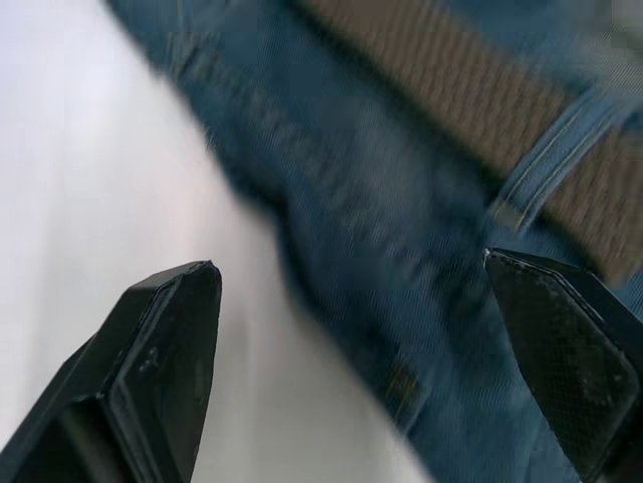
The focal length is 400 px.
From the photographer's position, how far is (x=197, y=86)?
0.177 meters

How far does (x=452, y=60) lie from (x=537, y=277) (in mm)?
92

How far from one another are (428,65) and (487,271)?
79 millimetres

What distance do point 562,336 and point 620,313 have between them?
0.010 m

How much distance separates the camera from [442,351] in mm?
111

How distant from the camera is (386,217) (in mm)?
134

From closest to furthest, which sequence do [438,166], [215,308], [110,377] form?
[110,377]
[215,308]
[438,166]

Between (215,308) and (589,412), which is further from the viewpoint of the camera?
(215,308)

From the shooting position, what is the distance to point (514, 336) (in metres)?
0.088

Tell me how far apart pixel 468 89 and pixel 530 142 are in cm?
2.8

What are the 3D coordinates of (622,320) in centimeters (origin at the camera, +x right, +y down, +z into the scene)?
(5.0, 1.3, 6.1)

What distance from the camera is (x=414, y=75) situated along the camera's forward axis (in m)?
0.138

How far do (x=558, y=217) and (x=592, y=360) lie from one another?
0.218 feet

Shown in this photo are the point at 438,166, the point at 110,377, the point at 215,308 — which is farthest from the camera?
the point at 438,166

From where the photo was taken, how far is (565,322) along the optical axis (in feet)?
0.222

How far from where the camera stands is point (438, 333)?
0.371 ft

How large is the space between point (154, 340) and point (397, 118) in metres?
0.117

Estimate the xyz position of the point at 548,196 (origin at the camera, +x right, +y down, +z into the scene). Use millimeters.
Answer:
(71, -13, 117)

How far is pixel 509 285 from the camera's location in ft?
0.292

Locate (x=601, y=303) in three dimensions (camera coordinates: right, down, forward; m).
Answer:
(0.049, 0.011, 0.065)

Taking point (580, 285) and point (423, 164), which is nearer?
point (580, 285)

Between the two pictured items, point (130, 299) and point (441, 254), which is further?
point (441, 254)

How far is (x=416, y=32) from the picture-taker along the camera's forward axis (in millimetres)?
140
